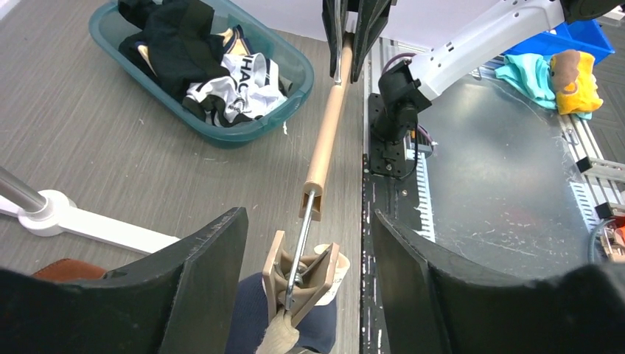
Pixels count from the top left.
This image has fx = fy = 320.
closest to cam between the spot at pixel 440,176 and the spot at pixel 342,44?
=> the spot at pixel 342,44
Measure the straight-line distance from the spot at pixel 300,176 to the spot at pixel 440,176. Measure in mm. No need to be exact. Say it as you would aloud.
=> two hundred seventy-five millimetres
How far would I have to move to get from the spot at pixel 342,44 to the spot at pixel 237,17 in a straight line? Measure in mm. No need to be exact. Say it as you would aloud.
=> four hundred forty millimetres
